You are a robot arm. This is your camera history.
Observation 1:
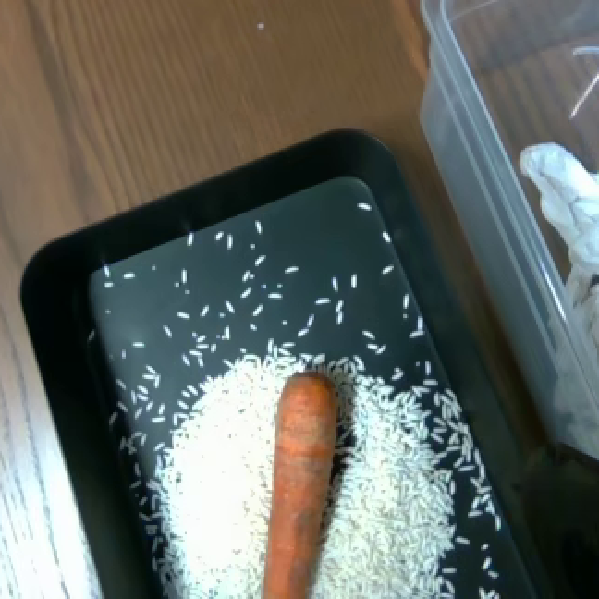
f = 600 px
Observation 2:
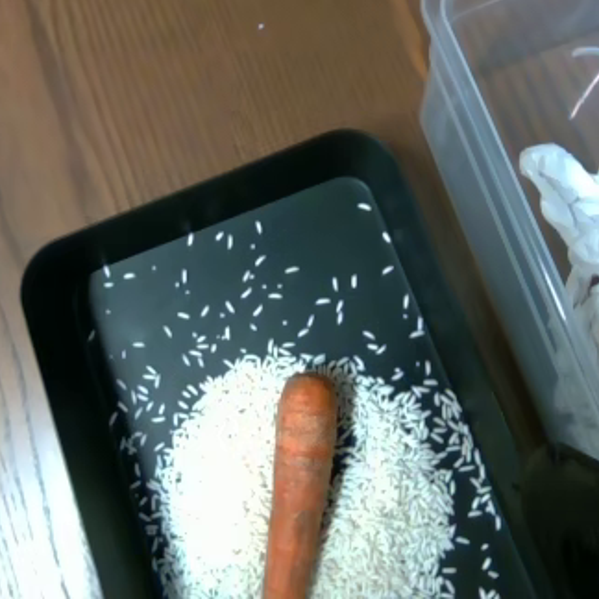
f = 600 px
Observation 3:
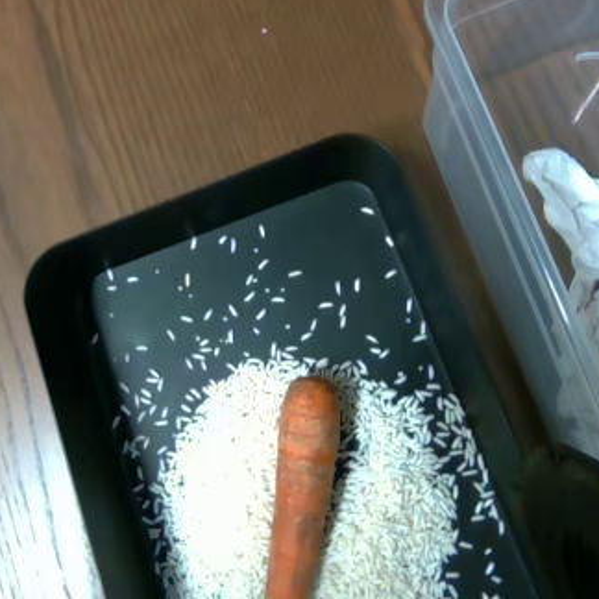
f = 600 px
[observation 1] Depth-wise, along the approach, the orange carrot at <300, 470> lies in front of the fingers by 0.129 m.
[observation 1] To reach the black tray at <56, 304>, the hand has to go left.
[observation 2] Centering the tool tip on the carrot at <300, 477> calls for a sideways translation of 0.029 m right.
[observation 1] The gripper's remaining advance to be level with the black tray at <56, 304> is 0.194 m.
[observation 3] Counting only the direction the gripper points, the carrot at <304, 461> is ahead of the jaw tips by 0.131 m.
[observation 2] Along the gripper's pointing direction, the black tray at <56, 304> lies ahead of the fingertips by 0.194 m.
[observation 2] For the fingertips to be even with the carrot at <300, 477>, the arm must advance 0.128 m.
